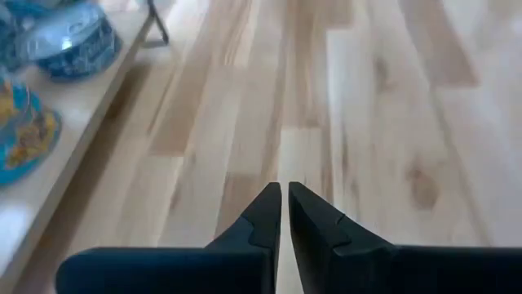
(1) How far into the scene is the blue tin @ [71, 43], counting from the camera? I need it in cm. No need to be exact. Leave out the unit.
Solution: 24
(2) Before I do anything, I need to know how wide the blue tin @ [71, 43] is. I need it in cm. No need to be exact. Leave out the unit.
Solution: 7
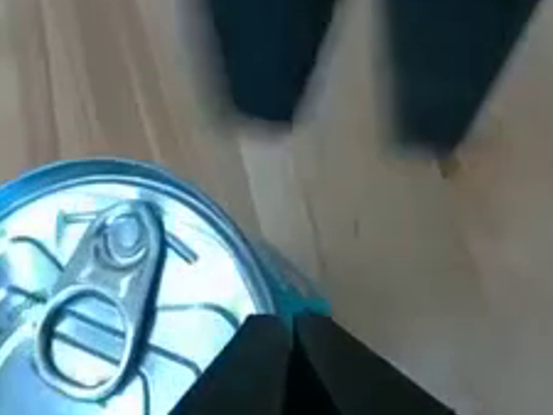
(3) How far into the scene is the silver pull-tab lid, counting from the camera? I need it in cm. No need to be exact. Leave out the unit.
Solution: 13
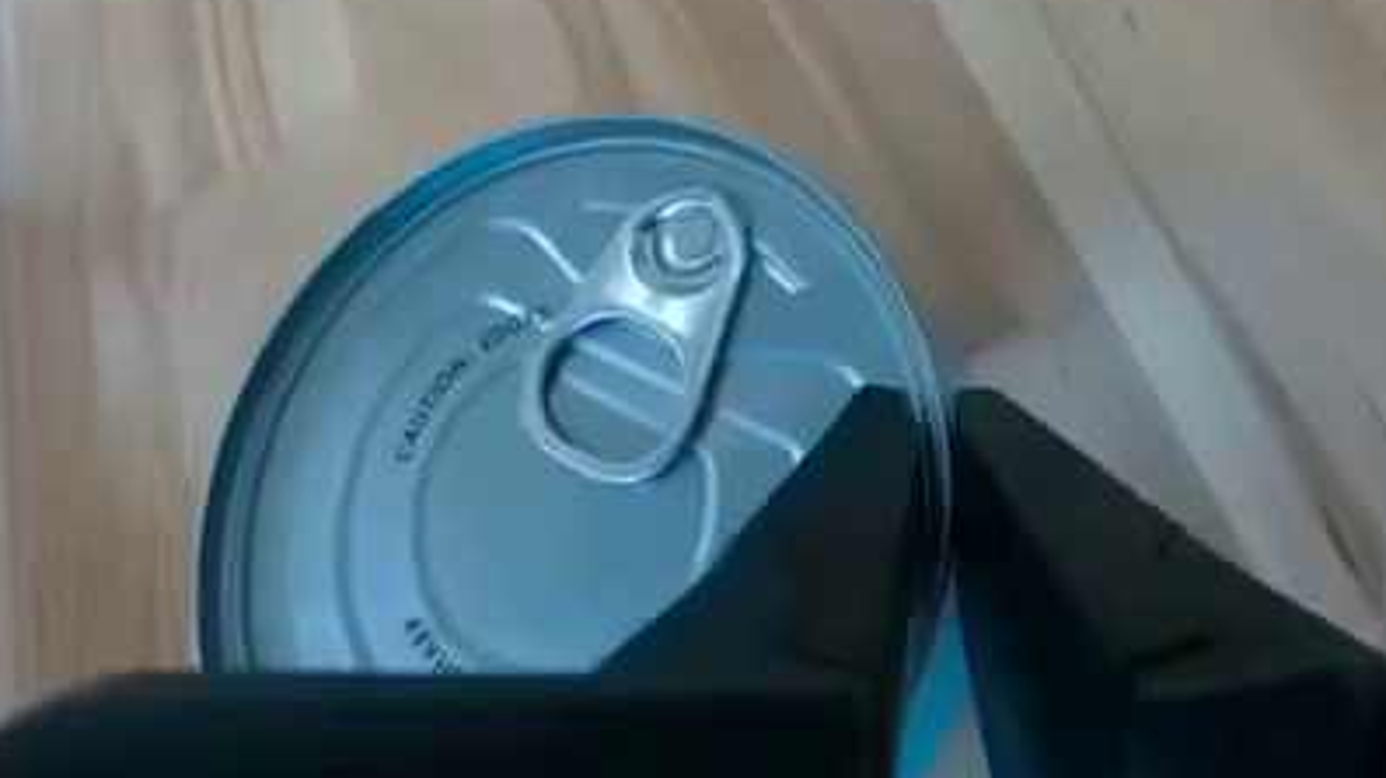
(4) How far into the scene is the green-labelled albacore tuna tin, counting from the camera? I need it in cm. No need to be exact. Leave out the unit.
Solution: 12
